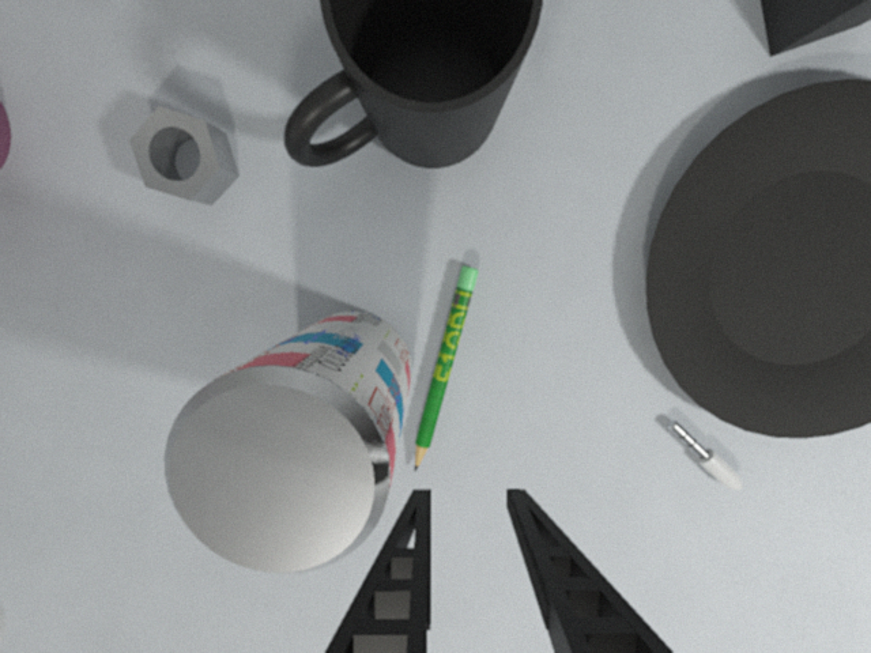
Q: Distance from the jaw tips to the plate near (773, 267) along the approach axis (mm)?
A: 118 millimeters
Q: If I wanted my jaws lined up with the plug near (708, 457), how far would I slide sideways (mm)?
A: Right by 151 millimeters
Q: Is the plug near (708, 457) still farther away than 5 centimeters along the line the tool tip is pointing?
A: Yes
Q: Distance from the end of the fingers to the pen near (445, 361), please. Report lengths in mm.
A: 117 millimeters
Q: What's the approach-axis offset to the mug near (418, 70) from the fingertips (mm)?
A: 115 millimeters
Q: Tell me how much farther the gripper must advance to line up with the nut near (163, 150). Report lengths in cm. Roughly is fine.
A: 11 centimeters
